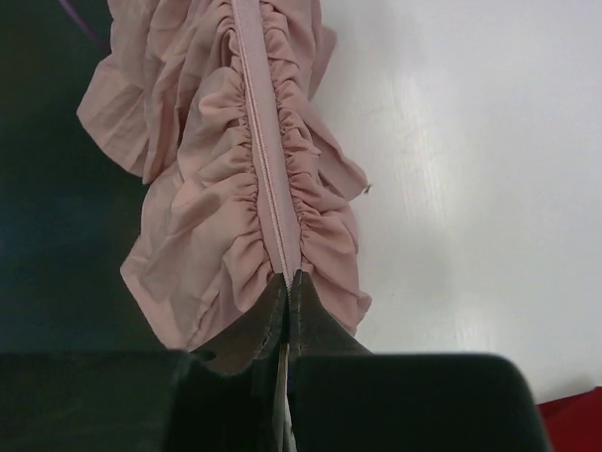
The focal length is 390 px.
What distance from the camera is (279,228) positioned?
0.464 feet

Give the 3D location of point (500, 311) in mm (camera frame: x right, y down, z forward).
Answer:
(194, 83, 377)

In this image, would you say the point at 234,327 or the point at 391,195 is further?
the point at 391,195

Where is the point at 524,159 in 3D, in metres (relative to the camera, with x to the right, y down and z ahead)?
(0.222, -0.066, 0.385)

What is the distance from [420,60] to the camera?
1.358 ft

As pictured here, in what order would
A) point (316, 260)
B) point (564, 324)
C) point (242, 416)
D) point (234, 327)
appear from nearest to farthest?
point (242, 416) < point (234, 327) < point (316, 260) < point (564, 324)

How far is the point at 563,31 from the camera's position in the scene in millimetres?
387

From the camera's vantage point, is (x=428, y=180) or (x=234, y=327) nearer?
(x=234, y=327)

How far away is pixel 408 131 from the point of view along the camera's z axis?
1.346 feet

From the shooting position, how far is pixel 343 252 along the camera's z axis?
0.16 metres

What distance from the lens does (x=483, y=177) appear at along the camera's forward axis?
1.286ft

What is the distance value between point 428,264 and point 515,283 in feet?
0.27

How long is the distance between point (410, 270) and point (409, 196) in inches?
3.02

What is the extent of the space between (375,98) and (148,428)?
42.8 cm

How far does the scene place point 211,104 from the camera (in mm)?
162

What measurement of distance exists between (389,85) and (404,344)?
269 mm

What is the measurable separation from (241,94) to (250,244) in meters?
0.06

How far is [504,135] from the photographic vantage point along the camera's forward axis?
0.39 meters

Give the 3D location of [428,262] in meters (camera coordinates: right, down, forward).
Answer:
(0.129, 0.037, 0.395)

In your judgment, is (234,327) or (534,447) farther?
(234,327)

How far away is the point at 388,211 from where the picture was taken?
40.8cm

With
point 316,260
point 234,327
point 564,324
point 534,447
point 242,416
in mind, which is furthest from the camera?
point 564,324

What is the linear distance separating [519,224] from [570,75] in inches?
6.15
